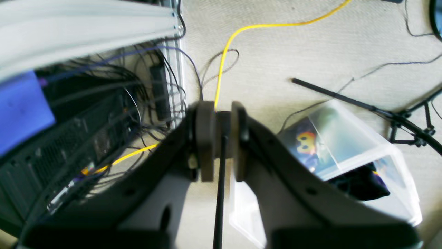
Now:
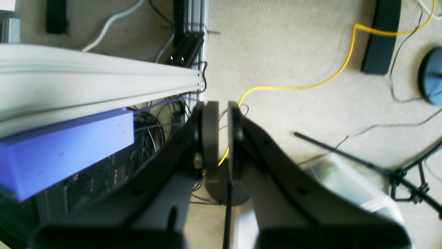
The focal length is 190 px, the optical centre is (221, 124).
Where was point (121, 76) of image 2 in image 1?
[12, 14]
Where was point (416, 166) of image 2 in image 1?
[422, 107]
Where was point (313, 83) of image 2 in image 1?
[316, 15]
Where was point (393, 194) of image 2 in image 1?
[393, 135]
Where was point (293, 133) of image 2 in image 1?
[291, 80]
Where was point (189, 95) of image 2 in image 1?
[166, 43]
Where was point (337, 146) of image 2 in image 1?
[340, 91]
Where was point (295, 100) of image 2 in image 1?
[294, 39]
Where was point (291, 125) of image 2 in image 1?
[288, 71]
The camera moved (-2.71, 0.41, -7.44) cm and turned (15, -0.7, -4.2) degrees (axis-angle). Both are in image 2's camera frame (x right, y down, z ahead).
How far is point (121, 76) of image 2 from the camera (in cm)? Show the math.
Match in image 1: (12, 14)
Lens distortion: too large to triangulate
Depth ≈ 23.3 cm
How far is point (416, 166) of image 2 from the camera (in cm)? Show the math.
Match in image 1: (422, 107)
Lens distortion: small
With the camera's turn undone = (422, 107) rotated by (-15, 0.7, 4.2) degrees = (430, 173)
Disparity in x = 430 − 416 = 14 px
Pixels from centre = 430 − 221 = 209 px
Depth = (focal length × move right − pixels from centre × move ahead) ÷ disparity = (190 × (-2.71) − 209 × (-7.44)) ÷ 14 = (-514.9 − (-1554.96)) ÷ 14 = 1040.06 ÷ 14 = 74.3 cm
